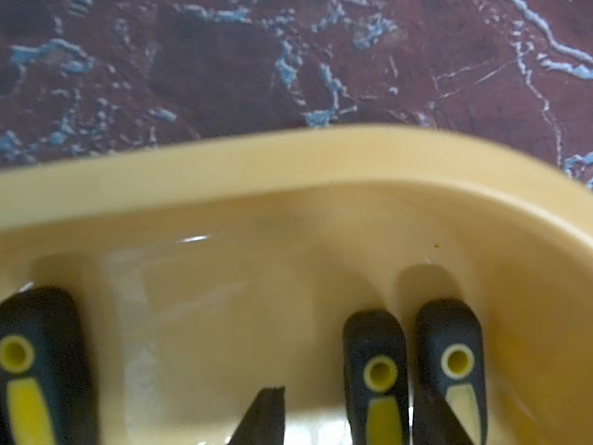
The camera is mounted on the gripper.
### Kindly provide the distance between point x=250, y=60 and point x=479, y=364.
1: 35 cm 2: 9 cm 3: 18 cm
2: 9 cm

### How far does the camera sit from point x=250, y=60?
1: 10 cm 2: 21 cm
1: 10 cm

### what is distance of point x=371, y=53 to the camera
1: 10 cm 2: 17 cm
1: 10 cm

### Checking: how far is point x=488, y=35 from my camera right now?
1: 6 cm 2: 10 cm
2: 10 cm

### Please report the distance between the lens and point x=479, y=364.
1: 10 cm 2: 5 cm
1: 10 cm

